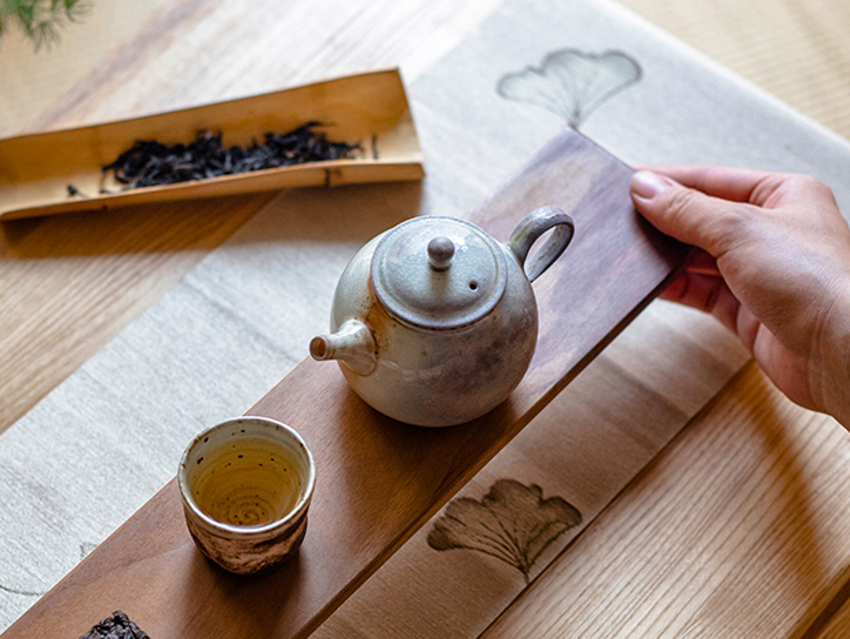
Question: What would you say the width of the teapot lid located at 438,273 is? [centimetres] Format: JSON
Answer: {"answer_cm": 5.9}

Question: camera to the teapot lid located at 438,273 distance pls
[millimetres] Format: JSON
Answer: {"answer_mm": 676}

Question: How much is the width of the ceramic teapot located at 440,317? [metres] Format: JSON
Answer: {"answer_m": 0.122}

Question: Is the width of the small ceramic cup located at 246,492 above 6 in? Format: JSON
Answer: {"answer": false}

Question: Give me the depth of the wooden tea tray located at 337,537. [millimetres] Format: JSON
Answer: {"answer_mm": 718}

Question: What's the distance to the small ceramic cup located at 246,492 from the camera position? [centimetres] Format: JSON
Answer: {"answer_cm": 71.2}

